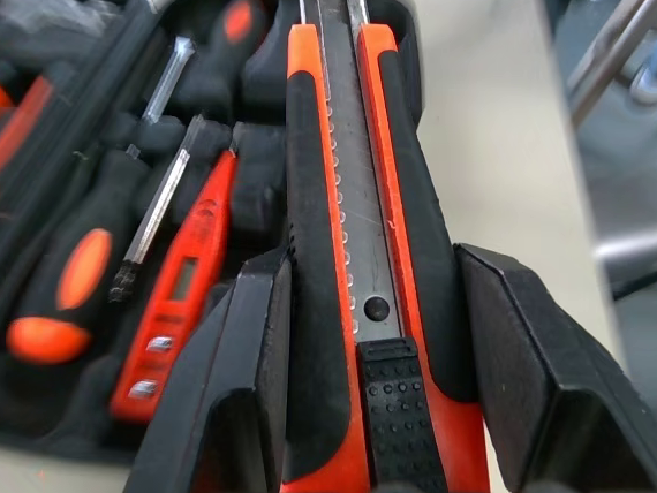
The photo places the orange-and-black utility knife at column 360, row 249 at a depth of four inches.
Measured in 3D, the distance from pixel column 27, row 189 to the orange-and-black utility knife at column 360, row 249 is six inches.
From where the picture was taken, pixel column 288, row 286 is about three inches away.
Looking at pixel column 423, row 406 and pixel column 594, row 294, what sits nearer the lens is pixel column 423, row 406.
The range from the camera to pixel column 486, row 297 is three inches.
The photo places pixel column 34, row 15 at a depth of ten inches.
The depth at pixel column 114, row 80 is eight inches.
Measured in 3D, the distance from pixel column 486, row 297 to pixel column 114, row 80 is eight inches.
